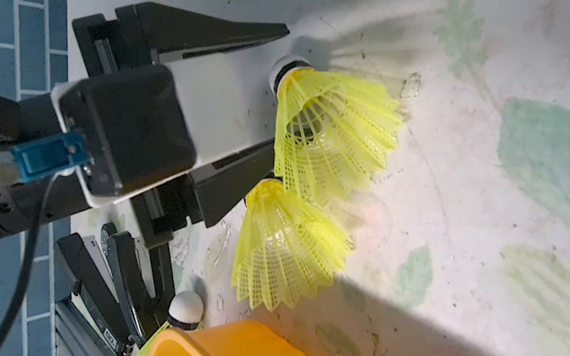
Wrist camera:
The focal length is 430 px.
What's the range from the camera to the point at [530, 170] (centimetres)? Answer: It's 16.8 centimetres away.
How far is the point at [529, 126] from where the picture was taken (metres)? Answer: 0.167 metres, roughly.
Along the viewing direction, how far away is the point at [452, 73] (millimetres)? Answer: 188 millimetres or so.
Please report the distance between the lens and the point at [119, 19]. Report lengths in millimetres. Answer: Around 178 millimetres.
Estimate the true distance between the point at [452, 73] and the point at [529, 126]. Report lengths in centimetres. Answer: Best guess: 3.8 centimetres.
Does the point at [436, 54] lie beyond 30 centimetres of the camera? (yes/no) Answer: no
